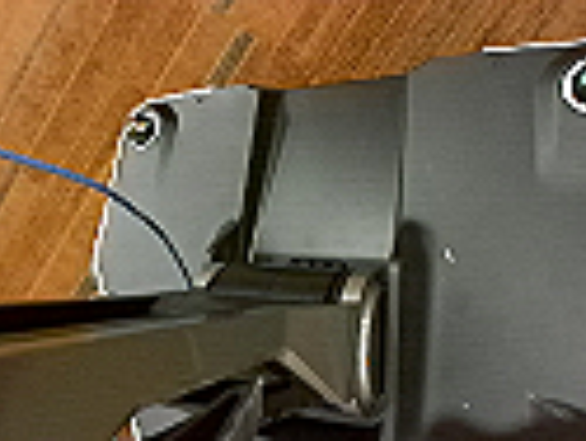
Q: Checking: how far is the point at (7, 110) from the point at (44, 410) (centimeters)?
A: 115.9 cm
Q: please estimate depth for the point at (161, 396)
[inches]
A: 6.9 in
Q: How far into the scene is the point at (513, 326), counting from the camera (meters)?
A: 0.364 m
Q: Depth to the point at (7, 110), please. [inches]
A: 42.3 in
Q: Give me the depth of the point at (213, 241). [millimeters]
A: 528 mm
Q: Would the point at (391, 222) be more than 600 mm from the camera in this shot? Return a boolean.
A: False
